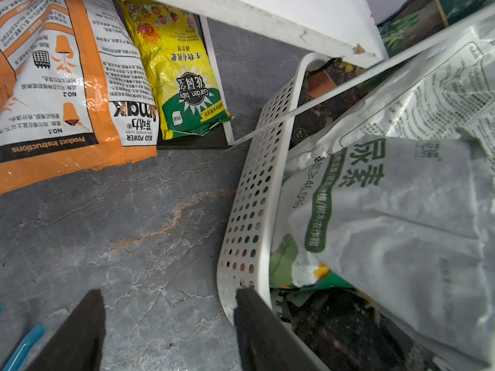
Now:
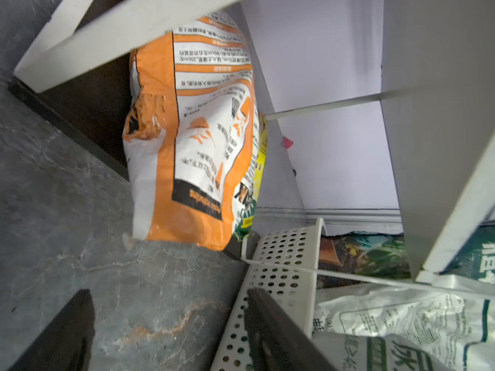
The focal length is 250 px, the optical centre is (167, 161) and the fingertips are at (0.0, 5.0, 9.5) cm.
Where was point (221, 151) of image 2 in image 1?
[45, 100]
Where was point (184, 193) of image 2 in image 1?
[6, 153]
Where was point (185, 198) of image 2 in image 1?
[9, 156]
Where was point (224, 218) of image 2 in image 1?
[102, 140]
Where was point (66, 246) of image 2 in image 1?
[23, 217]
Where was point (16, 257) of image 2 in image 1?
out of view
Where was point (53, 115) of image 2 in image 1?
out of view
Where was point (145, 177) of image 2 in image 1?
out of view
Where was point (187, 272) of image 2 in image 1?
[161, 184]
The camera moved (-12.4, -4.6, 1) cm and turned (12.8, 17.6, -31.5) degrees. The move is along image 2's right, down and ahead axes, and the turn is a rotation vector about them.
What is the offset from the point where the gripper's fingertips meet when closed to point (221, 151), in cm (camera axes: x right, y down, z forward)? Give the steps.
In image 1: (45, 100)
Lens distortion: small
With the camera's turn undone = (45, 100) rotated by (-12.8, -17.6, 31.5) degrees = (-8, 65)
Parallax in x = -8 - 221 = -229 px
Pixels from centre = -8 - 167 = -175 px
Depth = (focal length × move right - pixels from centre × move ahead) / parallax = (250 × (-12.4) - (-175) × 1) / (-229) = (-3100 - (-175)) / (-229) = -2925 / (-229) = 12.8 cm
Right of the camera = (x - centre x) × depth / focal length = (221 - 167) × 12.8 / 250 = 2.8 cm
Down from the camera = (y - centre y) × depth / focal length = (151 - 161) × 12.8 / 250 = -0.5 cm
Offset = (right, down, depth) - fingertips = (2.8, -0.5, 12.8) - (0.0, 5.0, 9.5) = (2.8, -5.5, 3.3) cm
Between the fingers? no
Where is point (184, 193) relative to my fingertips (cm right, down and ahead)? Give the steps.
In image 1: (6, 153)
Lens distortion: small
With the camera's turn undone = (6, 153) rotated by (-12.8, -17.6, 31.5) degrees = (-100, 82)
Parallax in x = -100 - 184 = -284 px
Pixels from centre = -100 - 167 = -267 px
Depth = (focal length × move right - pixels from centre × move ahead) / parallax = (250 × (-12.4) - (-267) × 1) / (-284) = (-3100 - (-267)) / (-284) = -2833 / (-284) = 10.0 cm
Right of the camera = (x - centre x) × depth / focal length = (184 - 167) × 10.0 / 250 = 0.7 cm
Down from the camera = (y - centre y) × depth / focal length = (193 - 161) × 10.0 / 250 = 1.3 cm
Offset = (right, down, depth) - fingertips = (0.7, 1.3, 10.0) - (0.0, 5.0, 9.5) = (0.7, -3.7, 0.5) cm
Between the fingers? no
